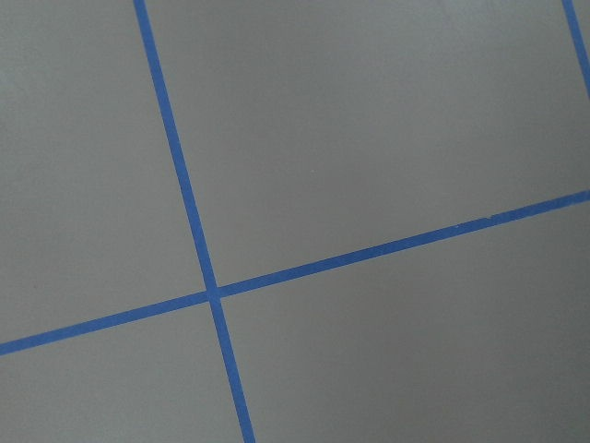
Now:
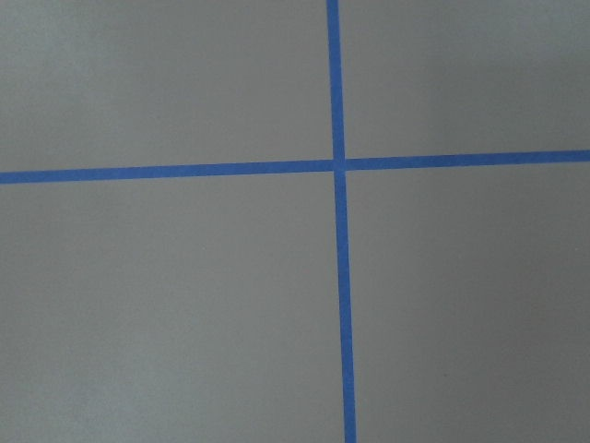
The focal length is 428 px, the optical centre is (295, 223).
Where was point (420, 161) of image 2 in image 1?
[286, 274]
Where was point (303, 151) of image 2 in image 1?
[177, 289]
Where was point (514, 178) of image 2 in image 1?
[373, 271]
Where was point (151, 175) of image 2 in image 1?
[38, 343]
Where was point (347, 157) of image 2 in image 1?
[218, 285]
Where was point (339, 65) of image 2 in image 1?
[193, 205]
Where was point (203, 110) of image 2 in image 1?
[75, 272]
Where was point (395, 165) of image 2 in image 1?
[264, 283]
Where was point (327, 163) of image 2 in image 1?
[202, 295]
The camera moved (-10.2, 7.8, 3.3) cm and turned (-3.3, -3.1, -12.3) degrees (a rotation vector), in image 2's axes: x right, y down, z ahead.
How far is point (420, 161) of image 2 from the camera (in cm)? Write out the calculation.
Same point in image 1: (286, 274)
Lens distortion: small
Corrected for the turn = (286, 274) rotated by (3.3, 3.1, 12.3) degrees = (301, 249)
Shift in x = 301 - 420 = -119 px
Pixels from centre = 301 - 295 = 6 px
Depth = (focal length * move right - pixels from centre * move ahead) / shift = (428 * (-10.2) - 6 * 3.3) / (-119) = (-4365.6 - 19.8) / (-119) = -4385.4 / (-119) = 36.9 cm
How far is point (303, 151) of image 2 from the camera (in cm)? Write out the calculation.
Same point in image 1: (177, 289)
Lens distortion: small
Corrected for the turn = (177, 289) rotated by (3.3, 3.1, 12.3) degrees = (194, 240)
Shift in x = 194 - 303 = -109 px
Pixels from centre = 194 - 295 = -101 px
Depth = (focal length * move right - pixels from centre * move ahead) / shift = (428 * (-10.2) - (-101) * 3.3) / (-109) = (-4365.6 - (-333.3)) / (-109) = -4032.3 / (-109) = 37.0 cm
